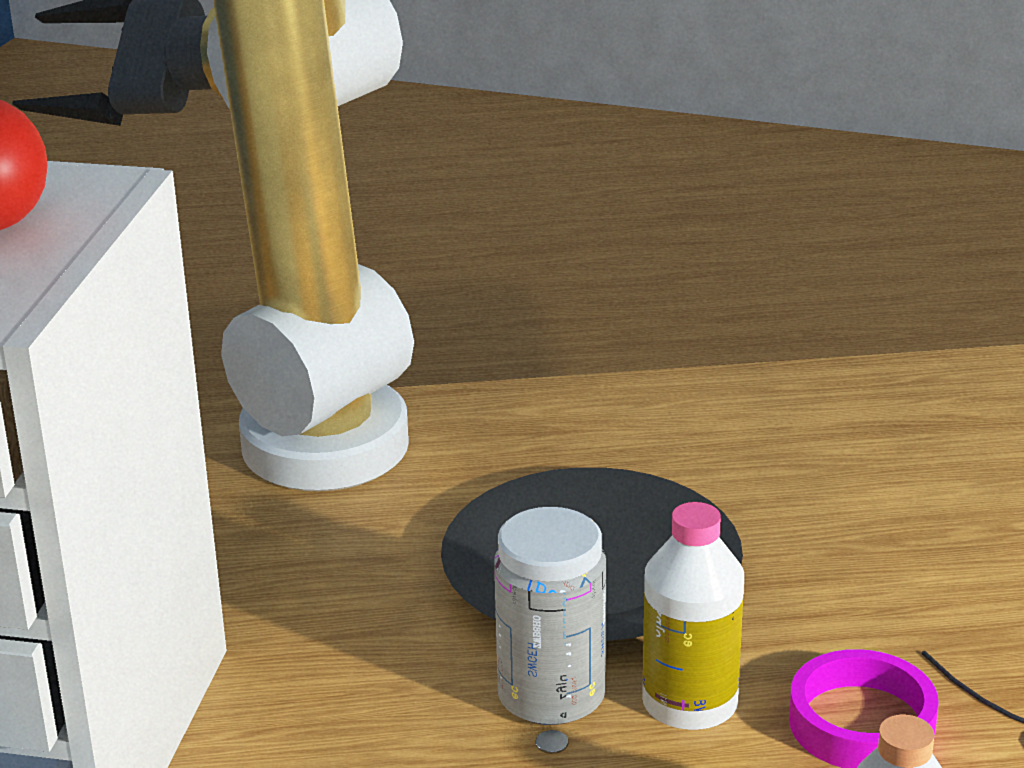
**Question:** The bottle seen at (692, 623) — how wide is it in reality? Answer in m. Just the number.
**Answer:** 0.06

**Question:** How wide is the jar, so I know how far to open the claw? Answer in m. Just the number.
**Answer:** 0.07

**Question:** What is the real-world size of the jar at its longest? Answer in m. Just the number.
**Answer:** 0.14

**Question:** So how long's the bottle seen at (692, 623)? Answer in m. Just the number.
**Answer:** 0.15

